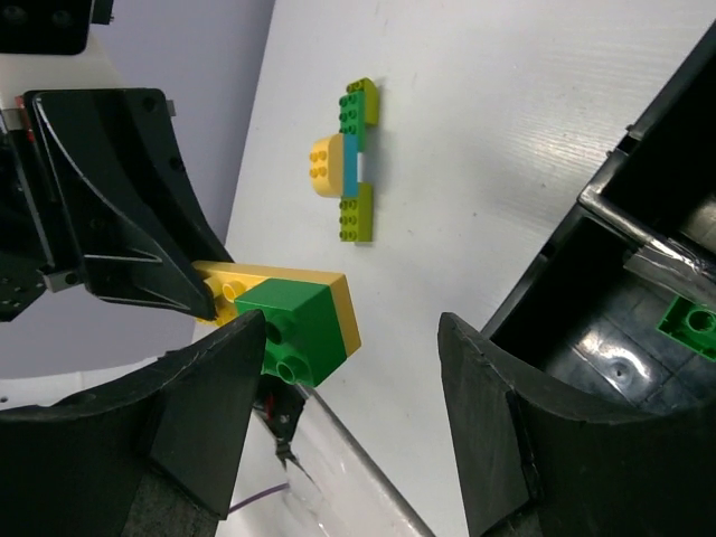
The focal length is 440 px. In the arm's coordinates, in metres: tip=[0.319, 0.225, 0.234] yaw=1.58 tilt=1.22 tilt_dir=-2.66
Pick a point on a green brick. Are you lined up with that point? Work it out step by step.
Green brick: pixel (297, 330)
Going straight down, the gripper lands at: (617, 320)
Error right in the picture ≈ -0.009 m
Error up in the picture ≈ -0.003 m
Picture right, in the arm's axes = (cos(yaw), sin(yaw)) = (cos(1.58), sin(1.58)) = (-0.009, 1.000)
Picture up, in the arm's axes = (-sin(yaw), cos(yaw)) = (-1.000, -0.009)
Move = error right * picture right + error up * picture up = -0.009 * (-0.009, 1.000) + (-0.003) * (-1.000, -0.009) = (0.003, -0.009) m
New position = tip + move = (0.319, 0.225) + (0.003, -0.009) = (0.322, 0.216) m
Distance to move = sqrt(0.003^2 + (-0.009)^2) = 0.009 m
Lined up (within 0.02 m)? 0.009 < 0.02, so yes
